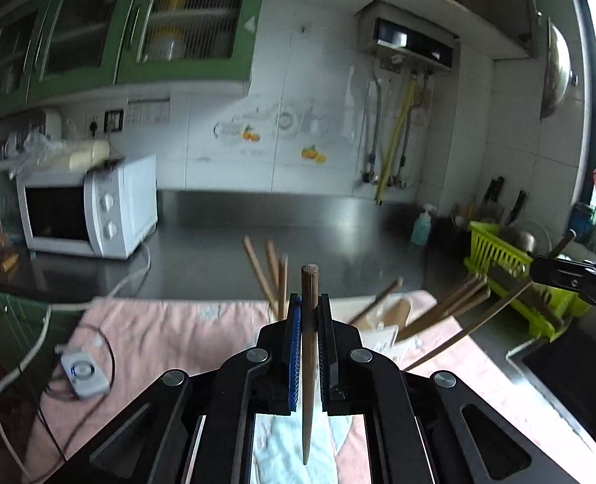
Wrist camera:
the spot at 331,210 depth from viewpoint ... 107.6 centimetres
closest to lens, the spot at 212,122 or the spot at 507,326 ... The spot at 507,326
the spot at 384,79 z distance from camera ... 90.7 centimetres
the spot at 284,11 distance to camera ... 73.3 centimetres
